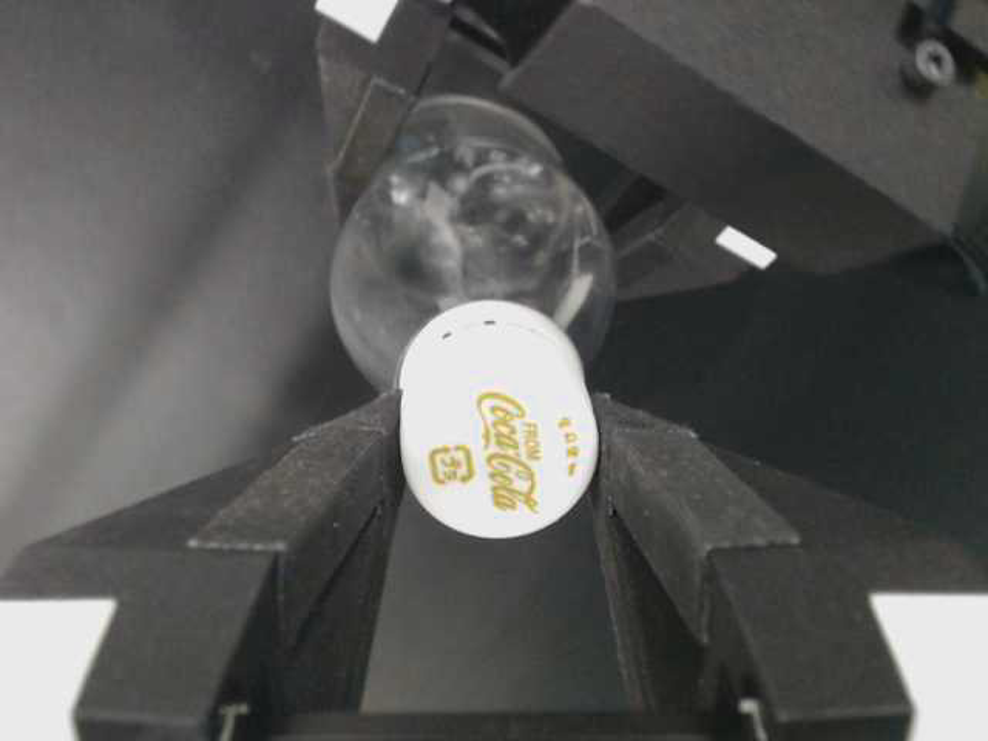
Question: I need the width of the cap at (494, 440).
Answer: ~2.7 cm.

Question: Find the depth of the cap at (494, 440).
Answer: ~14.2 cm.

